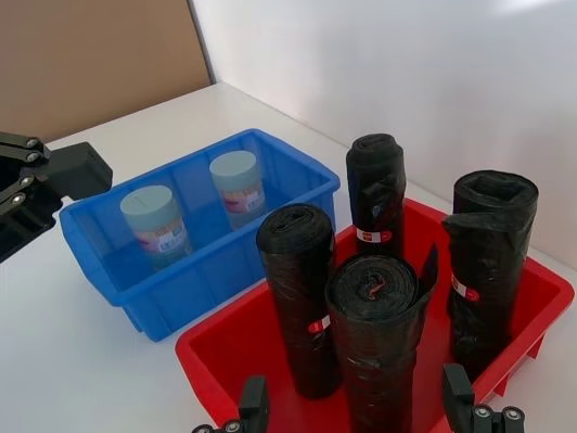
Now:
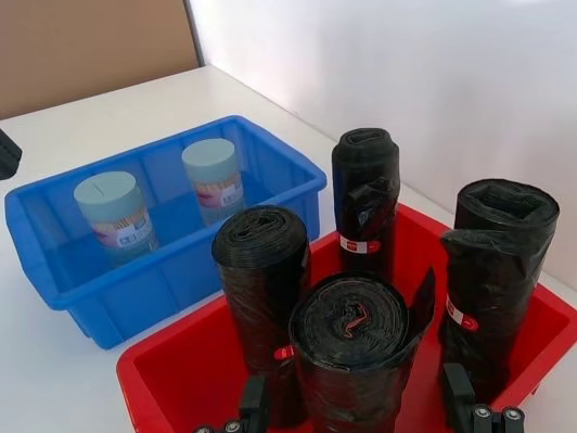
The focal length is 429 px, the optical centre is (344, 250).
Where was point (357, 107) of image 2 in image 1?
[362, 114]
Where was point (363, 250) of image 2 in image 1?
[377, 239]
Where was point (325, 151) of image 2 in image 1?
[337, 155]
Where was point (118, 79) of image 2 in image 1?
[139, 101]
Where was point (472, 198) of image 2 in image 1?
[466, 187]
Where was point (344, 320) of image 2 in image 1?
[367, 287]
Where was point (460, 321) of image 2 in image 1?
[464, 294]
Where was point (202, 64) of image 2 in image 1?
[214, 82]
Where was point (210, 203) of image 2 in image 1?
[237, 209]
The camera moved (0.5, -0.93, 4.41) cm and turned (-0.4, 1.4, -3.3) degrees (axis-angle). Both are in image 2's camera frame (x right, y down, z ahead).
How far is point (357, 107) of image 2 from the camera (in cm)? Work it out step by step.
In image 1: (362, 114)
Lens distortion: small
With the camera's turn undone = (362, 114) rotated by (0.4, -1.4, 3.3) degrees = (359, 112)
Disparity in y = 112 - 107 = 5 px, too small to triangulate
Estimated depth: about 50.7 cm
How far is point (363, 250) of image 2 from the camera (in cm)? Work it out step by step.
In image 1: (377, 239)
Lens distortion: small
With the camera's turn undone = (377, 239) rotated by (0.4, -1.4, 3.3) degrees = (367, 238)
Disparity in y = 238 - 250 = -12 px
Pixels from centre = 238 - 250 = -12 px
Depth = (focal length * move down - pixels from centre * move ahead) / disparity = (429 * (-0.93) - (-12) * 4.41) / (-12) = (-398.97 - (-52.92)) / (-12) = -346.05 / (-12) = 28.8 cm
